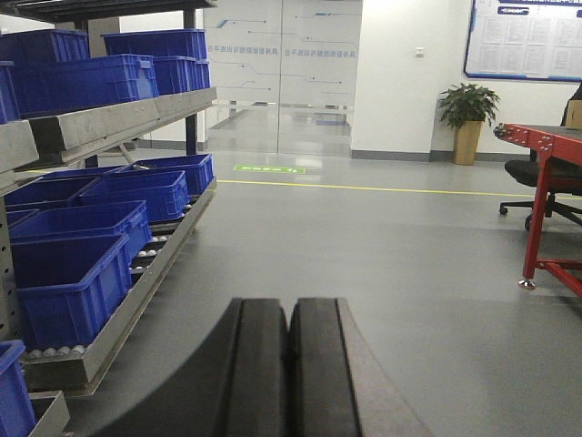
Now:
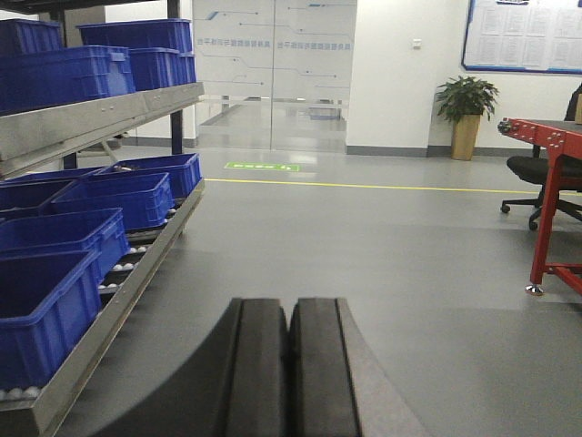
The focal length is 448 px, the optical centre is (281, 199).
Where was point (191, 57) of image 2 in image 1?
[205, 64]
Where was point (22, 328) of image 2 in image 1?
[72, 293]
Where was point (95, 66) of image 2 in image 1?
[126, 72]
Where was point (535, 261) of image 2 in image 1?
[527, 257]
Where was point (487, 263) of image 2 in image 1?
[483, 259]
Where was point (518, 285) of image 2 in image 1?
[512, 279]
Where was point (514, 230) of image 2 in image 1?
[511, 230]
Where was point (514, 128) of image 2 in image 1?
[508, 133]
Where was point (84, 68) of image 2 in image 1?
[117, 74]
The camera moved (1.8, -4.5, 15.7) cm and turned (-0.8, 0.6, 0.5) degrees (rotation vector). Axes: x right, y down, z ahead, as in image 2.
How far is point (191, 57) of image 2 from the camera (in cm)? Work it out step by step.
In image 1: (205, 64)
Lens distortion: small
Without the rotation = (205, 64) rotated by (0.8, -0.6, -0.5) degrees = (199, 58)
Shift in x = 199 − 191 = 8 px, too small to triangulate
Depth ≈ 233.9 cm
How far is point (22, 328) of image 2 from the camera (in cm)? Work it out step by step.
In image 1: (72, 293)
Lens distortion: small
Without the rotation = (72, 293) rotated by (0.8, -0.6, -0.5) degrees = (68, 289)
Shift in x = 68 − 22 = 46 px
Pixels from centre = 68 − 281 = -213 px
Depth = (focal length × move right − pixels from centre × move ahead) / shift = (448 × 1.8 − (-213) × 15.7) / 46 = (806.4 − (-3344.1)) / 46 = 4150.5 / 46 = 90.2 cm
